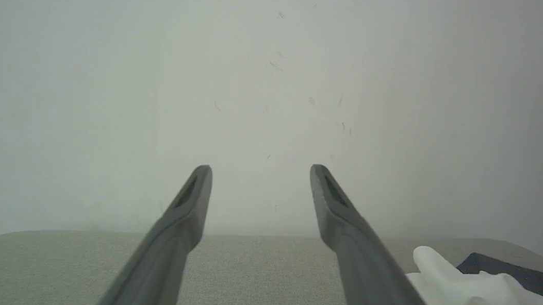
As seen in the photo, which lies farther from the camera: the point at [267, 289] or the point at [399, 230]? point at [399, 230]
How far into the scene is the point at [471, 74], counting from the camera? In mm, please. 544
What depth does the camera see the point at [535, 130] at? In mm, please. 615
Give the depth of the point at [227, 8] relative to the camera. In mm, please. 453
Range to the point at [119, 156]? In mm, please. 523
